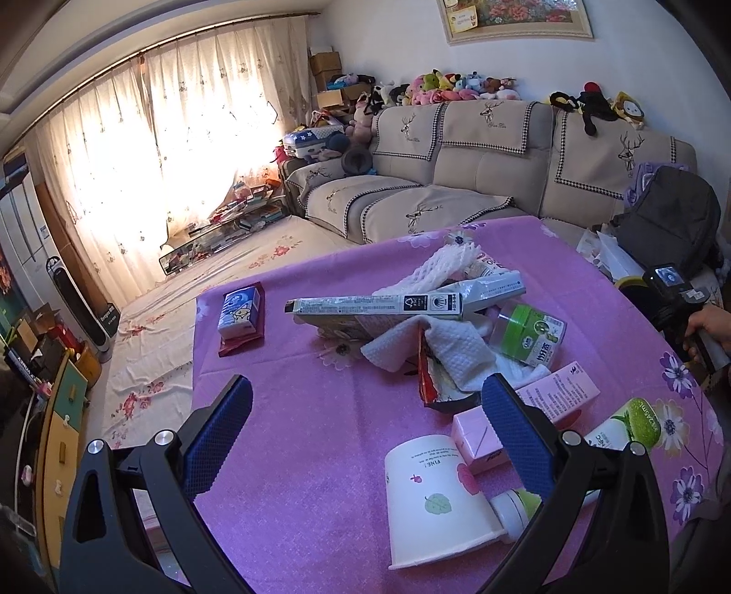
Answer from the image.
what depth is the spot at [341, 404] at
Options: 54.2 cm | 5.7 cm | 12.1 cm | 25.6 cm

25.6 cm

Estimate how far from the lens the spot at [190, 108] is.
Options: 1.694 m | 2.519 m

1.694 m

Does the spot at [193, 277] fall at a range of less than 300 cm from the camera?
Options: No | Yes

Yes

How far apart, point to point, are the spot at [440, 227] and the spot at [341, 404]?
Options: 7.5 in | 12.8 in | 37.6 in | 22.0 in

37.6 in

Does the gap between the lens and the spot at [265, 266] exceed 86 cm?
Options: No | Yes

Yes

